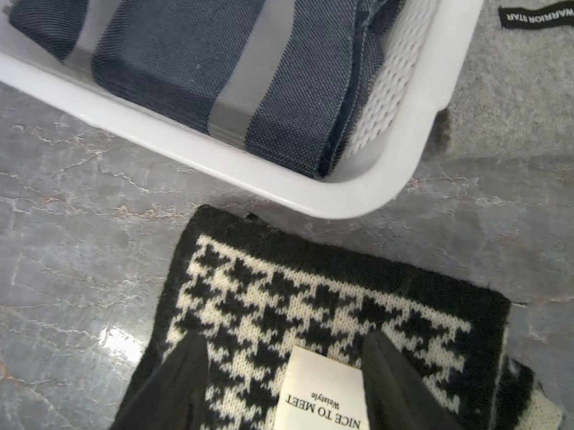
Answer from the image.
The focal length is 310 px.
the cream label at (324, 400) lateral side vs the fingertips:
Right
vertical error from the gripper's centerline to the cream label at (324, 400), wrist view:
Down by 8 cm
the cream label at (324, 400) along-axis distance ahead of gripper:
4 cm
